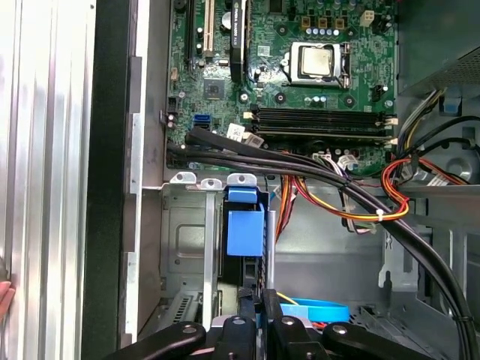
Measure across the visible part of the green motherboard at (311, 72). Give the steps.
Physical size ≈ 24.5 cm
Edges: (170, 72), (394, 72)
Apparent size = 394 - 170 = 224 px
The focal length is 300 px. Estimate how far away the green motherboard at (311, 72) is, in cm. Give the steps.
Distance = focal length · physical size / apparent size = 300 · 24.5 / 224 = 32.8 cm
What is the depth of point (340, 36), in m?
0.323
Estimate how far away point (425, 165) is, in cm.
30.2
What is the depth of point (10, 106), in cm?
32.8
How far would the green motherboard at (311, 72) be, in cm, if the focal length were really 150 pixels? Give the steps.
Distance = focal length · physical size / apparent size = 150 · 24.5 / 224 = 16.4 cm
